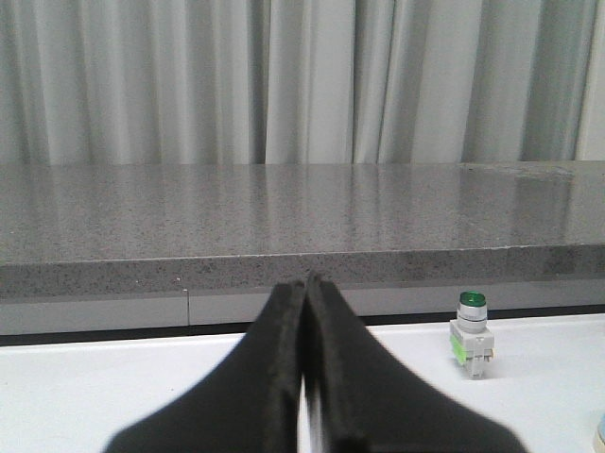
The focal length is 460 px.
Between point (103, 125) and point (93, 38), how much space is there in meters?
0.192

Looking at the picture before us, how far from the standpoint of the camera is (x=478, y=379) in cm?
45.8

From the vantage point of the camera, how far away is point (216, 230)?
23.90 inches

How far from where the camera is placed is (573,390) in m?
0.441

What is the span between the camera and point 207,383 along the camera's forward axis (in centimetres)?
7.3

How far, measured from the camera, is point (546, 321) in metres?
0.573

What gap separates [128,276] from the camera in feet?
1.659

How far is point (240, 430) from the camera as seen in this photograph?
60 mm

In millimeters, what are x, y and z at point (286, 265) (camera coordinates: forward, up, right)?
(523, -68, -19)

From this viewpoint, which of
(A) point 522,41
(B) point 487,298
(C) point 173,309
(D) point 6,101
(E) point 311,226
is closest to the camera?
(C) point 173,309

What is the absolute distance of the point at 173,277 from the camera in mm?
512

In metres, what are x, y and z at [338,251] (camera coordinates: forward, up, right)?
(0.533, -0.053, 0.041)

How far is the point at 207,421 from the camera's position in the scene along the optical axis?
0.205 feet

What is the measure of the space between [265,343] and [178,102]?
1.067 m

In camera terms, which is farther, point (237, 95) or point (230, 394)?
point (237, 95)

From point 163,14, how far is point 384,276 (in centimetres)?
82.3

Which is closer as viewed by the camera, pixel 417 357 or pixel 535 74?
pixel 417 357

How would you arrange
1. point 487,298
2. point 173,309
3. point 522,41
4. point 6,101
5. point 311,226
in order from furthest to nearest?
1. point 522,41
2. point 6,101
3. point 311,226
4. point 487,298
5. point 173,309

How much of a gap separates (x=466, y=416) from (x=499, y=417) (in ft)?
1.324

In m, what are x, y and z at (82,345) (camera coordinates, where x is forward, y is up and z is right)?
(0.515, -0.155, -0.243)

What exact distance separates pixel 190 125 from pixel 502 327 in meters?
0.805

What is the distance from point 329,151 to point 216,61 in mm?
339

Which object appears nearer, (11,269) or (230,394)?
(230,394)
